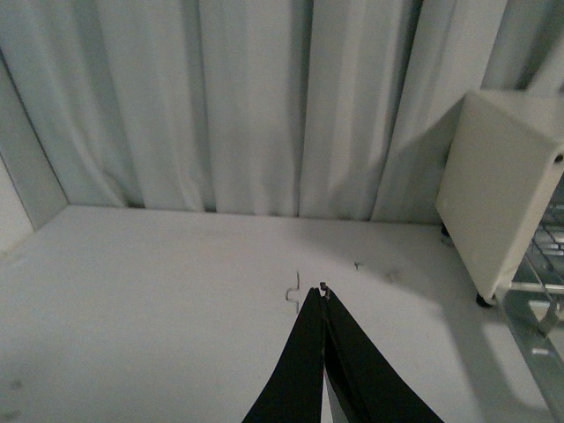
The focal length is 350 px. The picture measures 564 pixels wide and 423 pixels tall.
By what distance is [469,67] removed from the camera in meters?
0.41

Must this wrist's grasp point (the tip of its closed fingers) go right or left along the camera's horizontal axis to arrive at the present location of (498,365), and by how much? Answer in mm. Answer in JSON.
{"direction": "right", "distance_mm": 198}

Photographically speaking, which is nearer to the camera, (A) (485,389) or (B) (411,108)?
(A) (485,389)

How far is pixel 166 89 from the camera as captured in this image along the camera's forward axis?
458mm

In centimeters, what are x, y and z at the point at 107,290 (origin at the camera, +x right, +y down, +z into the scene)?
(-21.2, 9.0, 42.4)

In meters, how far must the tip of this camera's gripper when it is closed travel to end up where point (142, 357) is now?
0.31

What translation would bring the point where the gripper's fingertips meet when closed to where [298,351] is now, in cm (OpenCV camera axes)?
(-0.5, 0.6, -3.0)

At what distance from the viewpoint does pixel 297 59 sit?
43.1cm

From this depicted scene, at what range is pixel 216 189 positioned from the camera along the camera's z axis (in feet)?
1.77

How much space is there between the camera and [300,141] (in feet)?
1.62

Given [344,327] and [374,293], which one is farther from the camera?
[374,293]

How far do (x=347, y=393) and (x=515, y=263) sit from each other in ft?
1.17

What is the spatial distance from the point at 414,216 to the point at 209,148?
0.33 metres

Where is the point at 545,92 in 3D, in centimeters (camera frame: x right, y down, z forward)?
(32.1, -15.1, 42.3)

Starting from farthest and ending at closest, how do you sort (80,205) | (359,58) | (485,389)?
(80,205), (359,58), (485,389)

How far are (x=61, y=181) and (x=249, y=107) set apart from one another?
338mm

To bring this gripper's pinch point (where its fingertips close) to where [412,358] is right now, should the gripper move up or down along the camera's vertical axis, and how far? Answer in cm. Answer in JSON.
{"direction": "down", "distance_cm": 12.0}

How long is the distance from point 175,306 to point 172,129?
242mm

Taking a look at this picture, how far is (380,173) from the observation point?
0.51 metres

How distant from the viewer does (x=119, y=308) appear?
40.1 centimetres

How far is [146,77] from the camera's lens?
0.45 meters

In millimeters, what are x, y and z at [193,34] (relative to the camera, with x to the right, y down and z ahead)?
(-107, -220, 423)

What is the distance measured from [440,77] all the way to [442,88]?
0.051 feet

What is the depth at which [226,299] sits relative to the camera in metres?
0.42

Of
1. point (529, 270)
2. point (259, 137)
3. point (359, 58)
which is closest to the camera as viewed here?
point (529, 270)

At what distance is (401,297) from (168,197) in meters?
0.37

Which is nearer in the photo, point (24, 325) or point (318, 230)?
point (24, 325)
